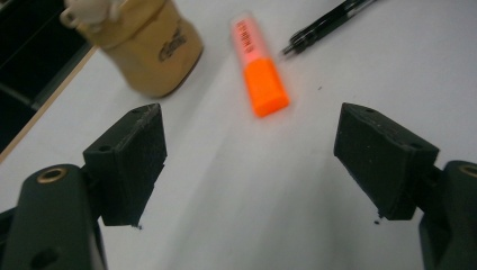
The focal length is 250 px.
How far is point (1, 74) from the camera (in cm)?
122.7
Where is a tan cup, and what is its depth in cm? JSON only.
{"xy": [151, 43], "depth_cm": 19.3}
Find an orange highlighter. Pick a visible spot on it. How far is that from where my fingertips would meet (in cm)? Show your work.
Where the fingertips would meet: pixel (249, 124), depth ≈ 10.8 cm
Orange highlighter: pixel (269, 97), depth ≈ 15.5 cm
Ahead = object depth − fingertip depth = 15.5 − 10.8 = 4.7 cm
Right of the fingertips ≈ 1.5 cm
Down from the fingertips ≈ -1.9 cm
Distance = √(ahead² + right² + down²) = √(4.7² + 1.5² + (-1.9)²) = 5.3 cm
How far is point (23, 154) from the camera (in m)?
0.306
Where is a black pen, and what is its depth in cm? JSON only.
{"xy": [336, 17], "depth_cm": 17.6}
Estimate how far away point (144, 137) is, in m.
0.088
